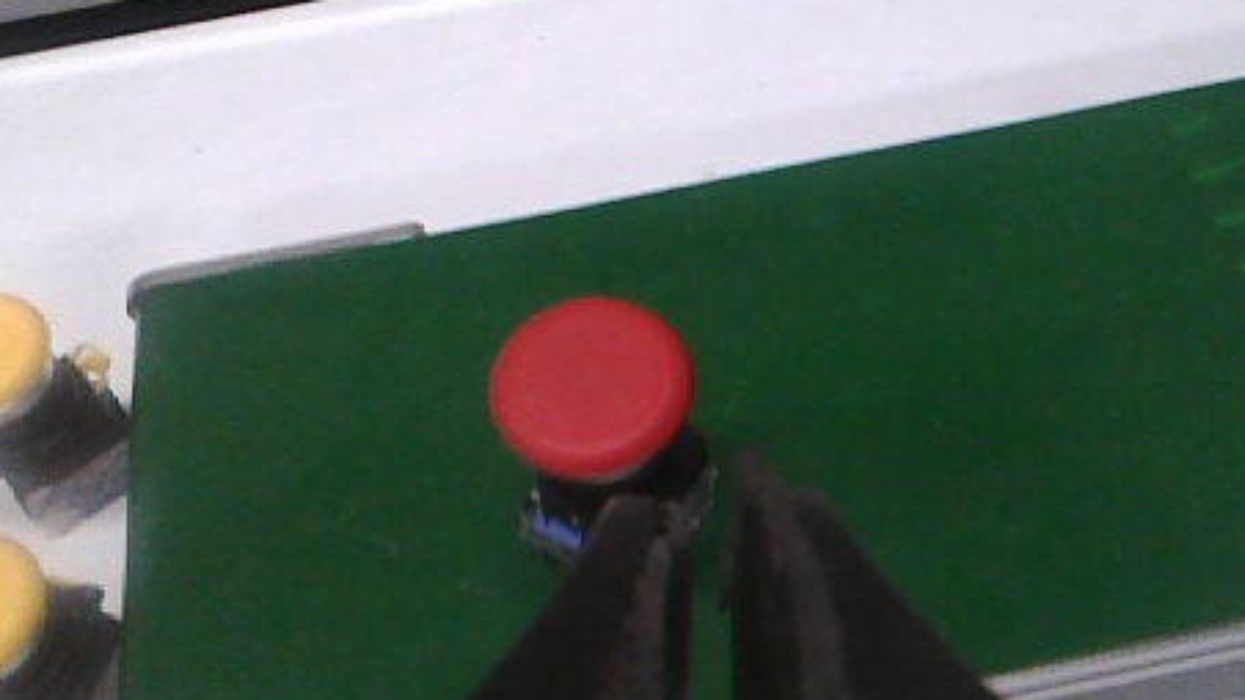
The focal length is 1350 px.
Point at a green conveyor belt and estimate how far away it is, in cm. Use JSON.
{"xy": [1177, 362], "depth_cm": 33.1}
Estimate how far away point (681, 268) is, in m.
0.35
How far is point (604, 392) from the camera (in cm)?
27.4
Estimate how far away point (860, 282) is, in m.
0.35
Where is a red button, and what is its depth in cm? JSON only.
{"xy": [596, 376], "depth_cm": 27.5}
